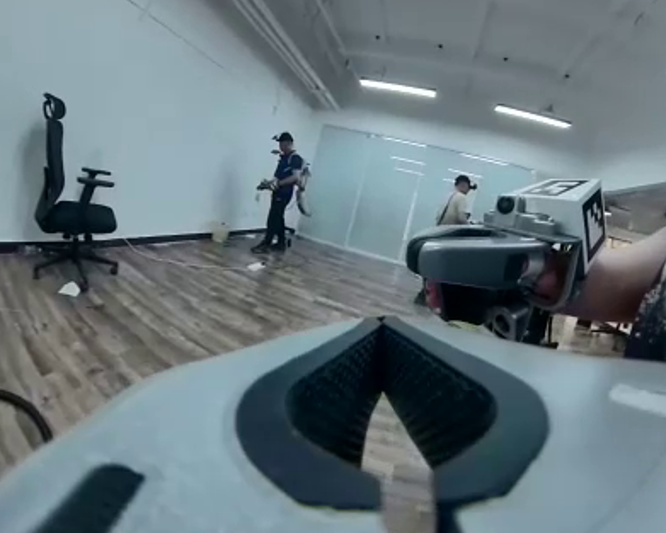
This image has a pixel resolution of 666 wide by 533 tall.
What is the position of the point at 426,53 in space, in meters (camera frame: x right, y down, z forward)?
(1.406, -3.292, 2.958)

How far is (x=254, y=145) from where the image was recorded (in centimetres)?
354.9

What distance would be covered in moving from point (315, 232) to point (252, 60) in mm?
3253

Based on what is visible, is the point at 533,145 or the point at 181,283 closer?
the point at 181,283

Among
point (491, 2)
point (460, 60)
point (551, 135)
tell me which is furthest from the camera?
point (551, 135)

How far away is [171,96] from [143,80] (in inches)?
13.73

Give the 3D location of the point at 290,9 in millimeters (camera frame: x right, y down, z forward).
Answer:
(-716, -3262, 2333)

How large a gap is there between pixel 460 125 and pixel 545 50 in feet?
6.76

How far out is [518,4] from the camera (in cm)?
146.4

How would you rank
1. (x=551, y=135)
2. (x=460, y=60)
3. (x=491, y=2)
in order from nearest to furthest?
(x=491, y=2)
(x=460, y=60)
(x=551, y=135)

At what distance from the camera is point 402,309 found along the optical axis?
272.6 centimetres

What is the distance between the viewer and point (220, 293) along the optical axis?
2.15 m

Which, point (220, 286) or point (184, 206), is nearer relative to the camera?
point (220, 286)

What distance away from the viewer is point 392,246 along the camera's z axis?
15.636 feet

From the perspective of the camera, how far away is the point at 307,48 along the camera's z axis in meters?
3.08

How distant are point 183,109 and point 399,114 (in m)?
3.75

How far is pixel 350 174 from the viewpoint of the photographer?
15.566 ft

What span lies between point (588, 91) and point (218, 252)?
6061 millimetres

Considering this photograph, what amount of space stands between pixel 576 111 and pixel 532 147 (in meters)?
1.22

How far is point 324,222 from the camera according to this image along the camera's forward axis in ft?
16.62

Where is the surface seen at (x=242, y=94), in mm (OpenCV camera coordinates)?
(-1293, -2198, 2901)

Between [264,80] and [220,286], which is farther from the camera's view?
[264,80]

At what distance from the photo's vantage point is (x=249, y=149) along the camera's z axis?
347.2 centimetres
